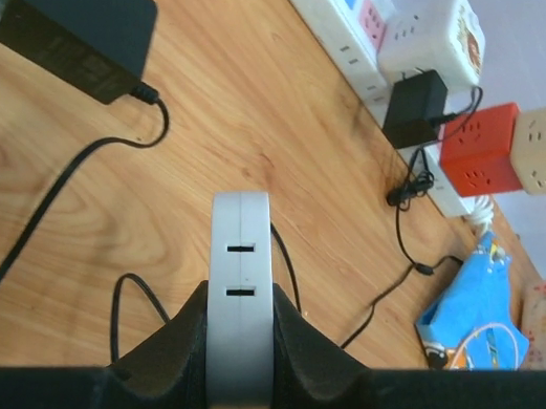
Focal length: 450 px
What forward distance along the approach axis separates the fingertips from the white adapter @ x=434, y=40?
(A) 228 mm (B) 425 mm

A

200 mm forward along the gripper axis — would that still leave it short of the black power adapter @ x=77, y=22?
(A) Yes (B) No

B

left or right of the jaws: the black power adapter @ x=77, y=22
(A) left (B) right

A

